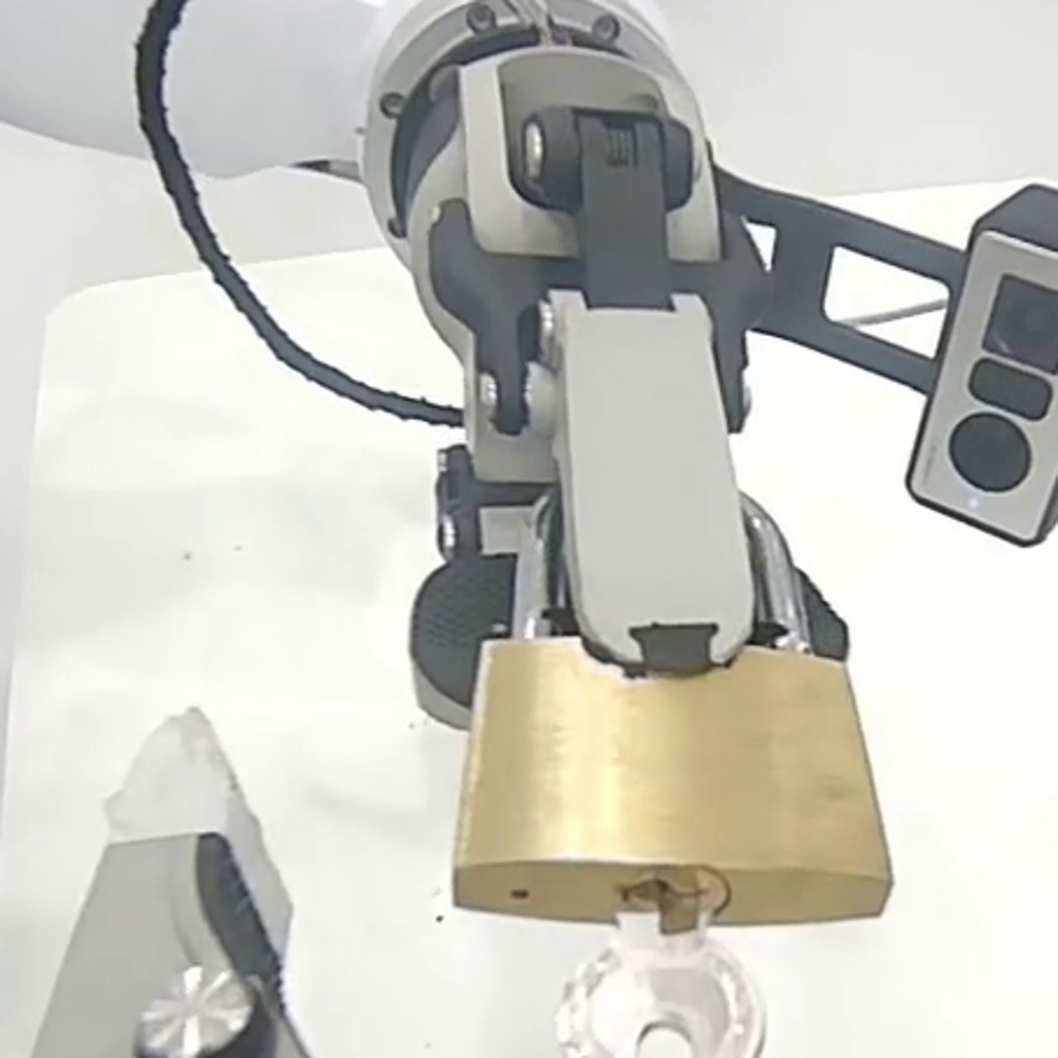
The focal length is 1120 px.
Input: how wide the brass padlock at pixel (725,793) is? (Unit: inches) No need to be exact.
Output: approx. 1 inch
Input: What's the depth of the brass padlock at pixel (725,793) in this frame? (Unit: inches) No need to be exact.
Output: approx. 5 inches
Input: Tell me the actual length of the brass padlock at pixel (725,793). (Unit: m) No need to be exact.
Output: approx. 0.05 metres
